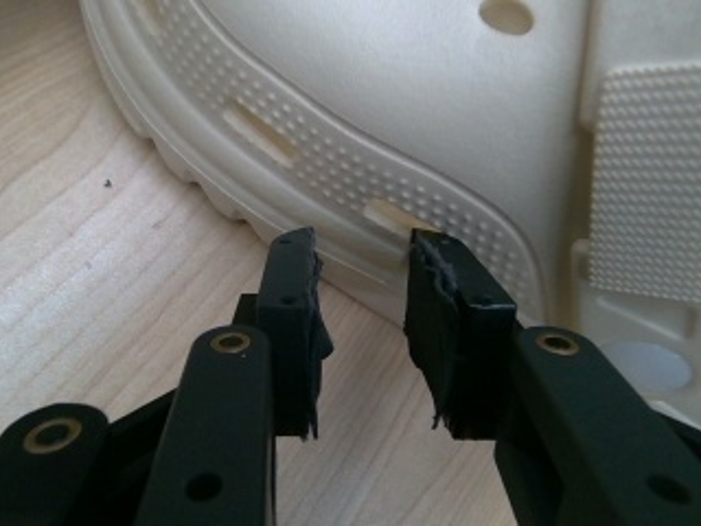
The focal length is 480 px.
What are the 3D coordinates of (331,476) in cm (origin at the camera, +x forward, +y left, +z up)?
(12.5, 0.5, -5.6)

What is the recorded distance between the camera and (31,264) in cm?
10.9

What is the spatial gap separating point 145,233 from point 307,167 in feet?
0.18

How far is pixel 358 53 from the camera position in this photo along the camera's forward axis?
0.281 ft

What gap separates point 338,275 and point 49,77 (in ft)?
0.30

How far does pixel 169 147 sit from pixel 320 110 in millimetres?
44

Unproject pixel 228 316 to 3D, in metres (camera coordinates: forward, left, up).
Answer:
(0.123, 0.032, -0.014)

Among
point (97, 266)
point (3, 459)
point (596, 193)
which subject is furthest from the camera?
point (97, 266)

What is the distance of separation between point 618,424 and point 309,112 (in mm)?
72

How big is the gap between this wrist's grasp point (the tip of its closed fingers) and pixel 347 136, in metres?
0.03

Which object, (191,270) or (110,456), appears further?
(191,270)

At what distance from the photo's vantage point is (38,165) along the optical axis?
11.3 cm

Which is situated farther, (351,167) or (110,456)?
(351,167)

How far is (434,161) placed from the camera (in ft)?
0.30

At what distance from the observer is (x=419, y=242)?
88mm

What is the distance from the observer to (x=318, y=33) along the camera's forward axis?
0.09 metres

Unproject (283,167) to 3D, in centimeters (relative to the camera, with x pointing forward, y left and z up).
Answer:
(9.4, 1.3, 1.9)

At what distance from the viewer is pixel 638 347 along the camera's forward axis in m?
0.09

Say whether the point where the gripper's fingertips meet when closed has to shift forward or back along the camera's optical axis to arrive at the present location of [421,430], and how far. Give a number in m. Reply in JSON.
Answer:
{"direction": "forward", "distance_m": 0.025}

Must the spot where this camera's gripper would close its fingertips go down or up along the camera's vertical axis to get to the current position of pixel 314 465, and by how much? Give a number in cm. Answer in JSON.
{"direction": "down", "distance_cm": 5.1}

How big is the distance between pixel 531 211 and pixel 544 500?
49 millimetres

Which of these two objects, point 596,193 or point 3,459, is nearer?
point 3,459

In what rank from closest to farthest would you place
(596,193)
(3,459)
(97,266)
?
1. (3,459)
2. (596,193)
3. (97,266)

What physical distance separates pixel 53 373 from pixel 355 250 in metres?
0.08

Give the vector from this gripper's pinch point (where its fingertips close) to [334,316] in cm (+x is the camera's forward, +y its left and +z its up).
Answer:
(2.2, 0.6, -1.3)

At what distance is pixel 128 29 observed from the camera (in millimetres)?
103

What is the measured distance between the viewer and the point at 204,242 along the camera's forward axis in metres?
0.12
